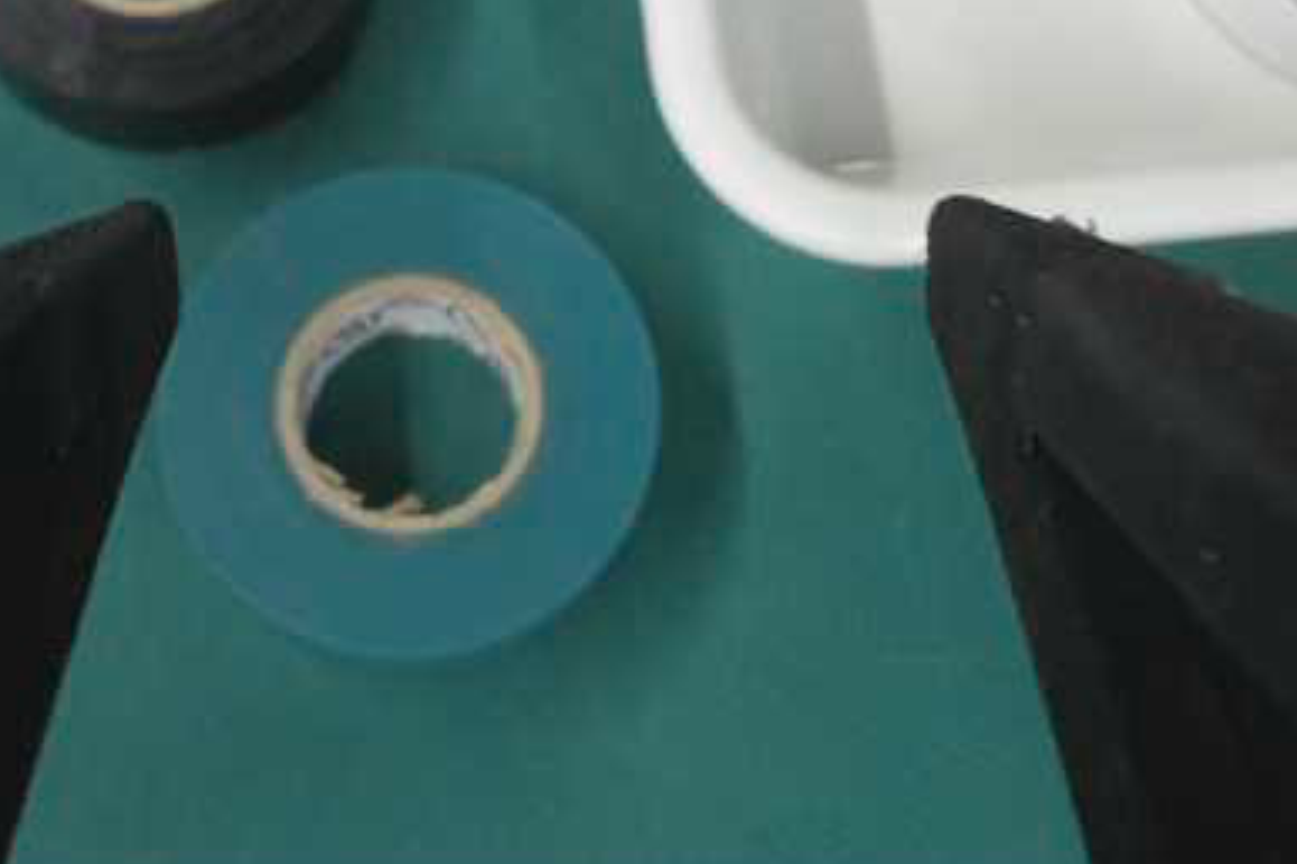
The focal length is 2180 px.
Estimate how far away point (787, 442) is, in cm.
32.3
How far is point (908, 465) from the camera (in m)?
0.323
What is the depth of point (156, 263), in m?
0.149
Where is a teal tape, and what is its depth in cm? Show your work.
Location: (394, 596)
Edges: (408, 173), (408, 657)
Apparent size = 657 − 173 = 484 px
Actual size ≈ 6.9 cm
Distance from the camera = focal length × actual size ÷ apparent size = 2180 × 6.9 ÷ 484 = 31.1 cm
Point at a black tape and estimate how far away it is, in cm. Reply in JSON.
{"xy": [216, 68], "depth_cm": 31.9}
